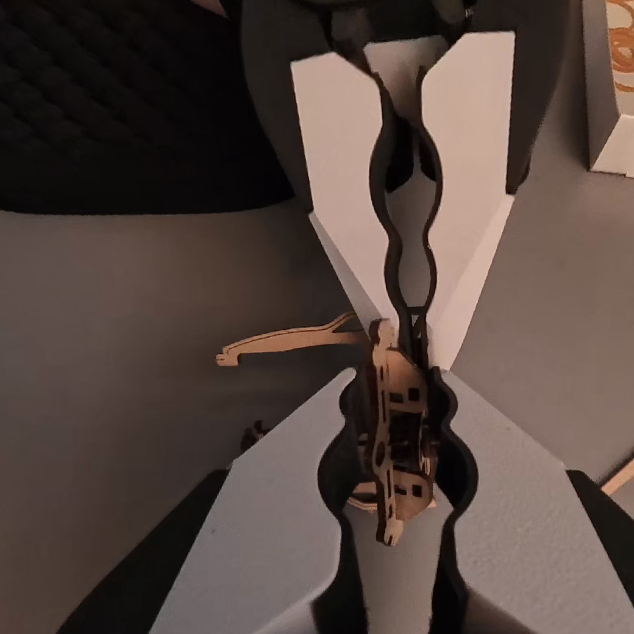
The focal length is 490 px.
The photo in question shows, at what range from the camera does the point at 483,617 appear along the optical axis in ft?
0.192

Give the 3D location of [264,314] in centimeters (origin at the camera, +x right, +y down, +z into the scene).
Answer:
(-2.0, 0.2, 23.0)

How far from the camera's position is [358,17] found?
155 millimetres

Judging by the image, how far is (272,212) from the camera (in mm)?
257

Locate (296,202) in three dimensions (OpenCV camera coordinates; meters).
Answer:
(-0.006, -0.052, 0.259)

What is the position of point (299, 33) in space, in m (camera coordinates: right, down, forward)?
(-0.002, -0.076, 0.159)

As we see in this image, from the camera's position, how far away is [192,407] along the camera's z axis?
0.212m

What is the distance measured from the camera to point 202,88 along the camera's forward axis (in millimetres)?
271

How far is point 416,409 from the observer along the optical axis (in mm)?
143

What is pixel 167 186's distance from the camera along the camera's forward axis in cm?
25.2

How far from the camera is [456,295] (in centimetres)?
14.6

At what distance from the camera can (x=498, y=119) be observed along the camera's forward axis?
14.2 cm
